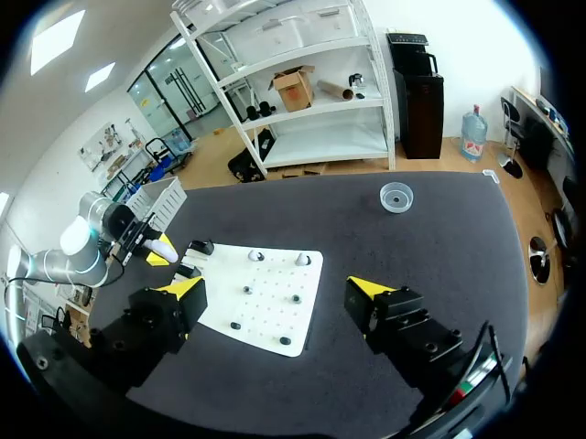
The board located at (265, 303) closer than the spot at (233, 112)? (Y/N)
Y
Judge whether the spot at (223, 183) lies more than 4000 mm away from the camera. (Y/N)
N
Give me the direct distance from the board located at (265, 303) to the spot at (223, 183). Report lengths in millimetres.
My estimate is 1989 mm.
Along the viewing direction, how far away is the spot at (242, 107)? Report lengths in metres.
Close to 3.005 m.
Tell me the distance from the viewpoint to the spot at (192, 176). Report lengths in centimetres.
It's roughly 263.4 cm from the lens.
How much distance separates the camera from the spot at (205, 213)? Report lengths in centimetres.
The depth is 48.3 cm.
